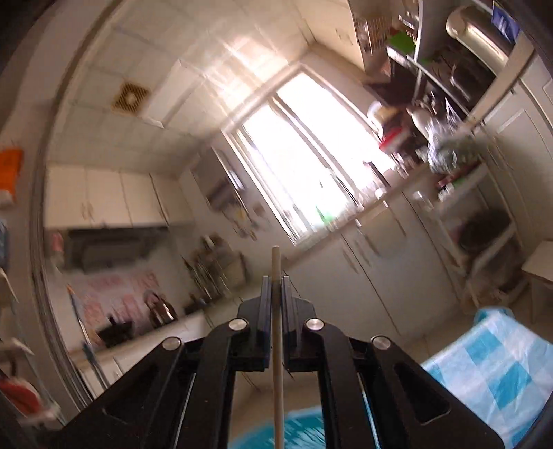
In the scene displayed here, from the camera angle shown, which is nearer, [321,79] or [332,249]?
[332,249]

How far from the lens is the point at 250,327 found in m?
0.082

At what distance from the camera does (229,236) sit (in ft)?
6.292

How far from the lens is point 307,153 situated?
1.690 meters

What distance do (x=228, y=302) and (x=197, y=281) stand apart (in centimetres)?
75.8

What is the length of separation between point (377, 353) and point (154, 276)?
2.150 meters

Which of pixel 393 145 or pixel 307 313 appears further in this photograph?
pixel 393 145

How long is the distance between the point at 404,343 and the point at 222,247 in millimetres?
1626

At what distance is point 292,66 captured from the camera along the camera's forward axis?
5.271 ft

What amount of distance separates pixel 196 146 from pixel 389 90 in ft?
6.184

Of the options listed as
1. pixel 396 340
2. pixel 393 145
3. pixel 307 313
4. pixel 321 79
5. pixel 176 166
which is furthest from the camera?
pixel 176 166

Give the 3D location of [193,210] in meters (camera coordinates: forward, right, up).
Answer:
(2.110, -0.870, 0.232)

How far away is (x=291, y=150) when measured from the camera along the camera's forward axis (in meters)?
1.751

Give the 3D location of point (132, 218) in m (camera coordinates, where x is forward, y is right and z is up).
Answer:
(1.465, -1.194, 0.115)

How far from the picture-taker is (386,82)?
1089 millimetres

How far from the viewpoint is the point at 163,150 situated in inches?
69.50

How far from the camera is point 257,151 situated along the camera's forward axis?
189.7cm

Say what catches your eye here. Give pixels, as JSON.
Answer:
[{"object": "teal holder", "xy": [293, 427]}, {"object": "single wooden chopstick", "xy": [277, 332]}]
